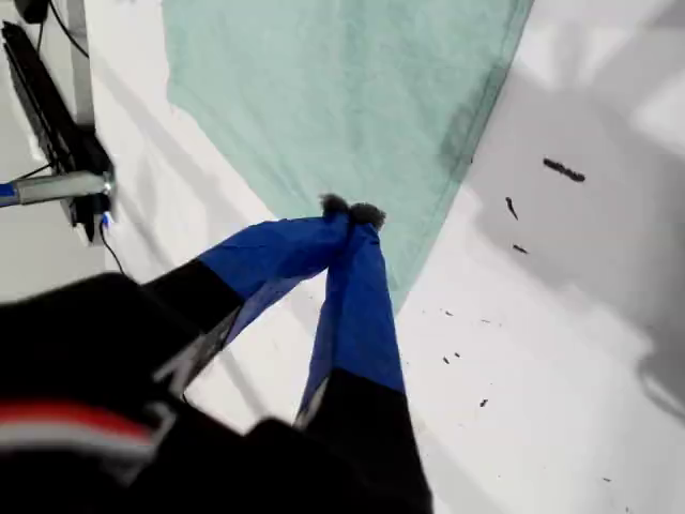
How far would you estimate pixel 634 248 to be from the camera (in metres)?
0.17

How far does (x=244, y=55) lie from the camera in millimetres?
305

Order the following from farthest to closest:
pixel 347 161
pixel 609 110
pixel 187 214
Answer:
pixel 187 214 > pixel 347 161 > pixel 609 110

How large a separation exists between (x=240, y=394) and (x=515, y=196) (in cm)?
36.5

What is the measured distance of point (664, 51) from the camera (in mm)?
148

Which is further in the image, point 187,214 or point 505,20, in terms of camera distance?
point 187,214

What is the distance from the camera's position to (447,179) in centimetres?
21.9

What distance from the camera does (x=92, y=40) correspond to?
0.51m

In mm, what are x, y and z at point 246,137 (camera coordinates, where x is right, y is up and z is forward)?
(-60, 77, 340)

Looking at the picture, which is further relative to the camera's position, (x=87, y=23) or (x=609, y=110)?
(x=87, y=23)

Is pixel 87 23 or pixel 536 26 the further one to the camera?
pixel 87 23

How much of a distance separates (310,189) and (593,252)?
162 millimetres

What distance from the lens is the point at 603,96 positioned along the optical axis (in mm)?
164

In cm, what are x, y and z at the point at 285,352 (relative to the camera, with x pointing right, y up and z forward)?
(-4.0, -7.2, 39.5)

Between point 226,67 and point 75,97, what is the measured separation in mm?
358

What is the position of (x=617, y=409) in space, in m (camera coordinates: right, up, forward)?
(0.102, -0.056, 0.194)

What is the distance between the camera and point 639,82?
156mm

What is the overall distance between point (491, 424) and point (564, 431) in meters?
0.04

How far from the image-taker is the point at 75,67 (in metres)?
0.58

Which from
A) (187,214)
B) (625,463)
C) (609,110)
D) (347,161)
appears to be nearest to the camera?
(609,110)

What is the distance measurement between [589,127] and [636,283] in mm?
53

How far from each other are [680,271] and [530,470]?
0.380 ft

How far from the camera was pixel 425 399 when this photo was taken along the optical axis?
27.2 centimetres
